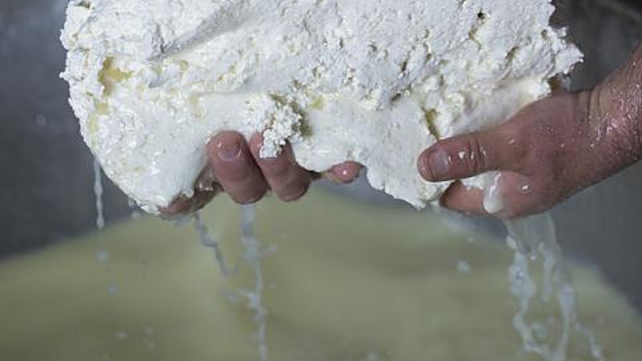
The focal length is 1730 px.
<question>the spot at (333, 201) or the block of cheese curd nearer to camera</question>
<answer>The block of cheese curd.</answer>
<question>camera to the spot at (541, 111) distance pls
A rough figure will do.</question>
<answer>Approx. 113 cm.</answer>
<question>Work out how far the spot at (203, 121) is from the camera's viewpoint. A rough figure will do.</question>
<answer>Approx. 110 cm.</answer>
